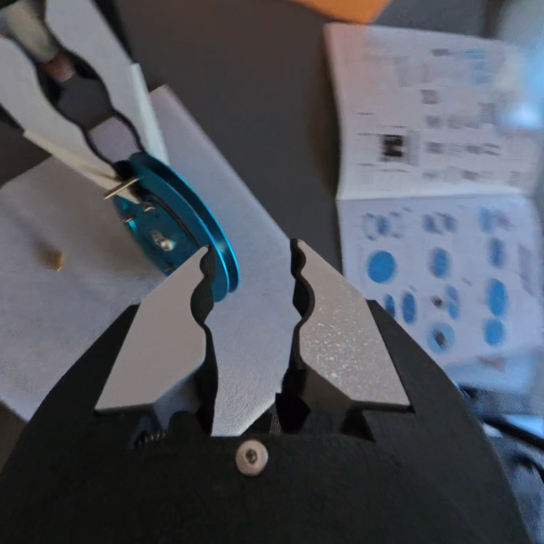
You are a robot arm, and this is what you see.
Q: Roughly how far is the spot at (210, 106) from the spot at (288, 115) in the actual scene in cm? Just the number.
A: 8.4
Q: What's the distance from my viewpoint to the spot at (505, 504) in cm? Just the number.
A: 5.0
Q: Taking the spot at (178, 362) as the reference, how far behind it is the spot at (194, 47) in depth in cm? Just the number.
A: 19.1
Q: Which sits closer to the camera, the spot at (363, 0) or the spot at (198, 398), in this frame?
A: spot at (198, 398)
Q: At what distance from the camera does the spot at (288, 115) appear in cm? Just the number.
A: 29.3
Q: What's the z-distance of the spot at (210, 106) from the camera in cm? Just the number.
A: 26.6
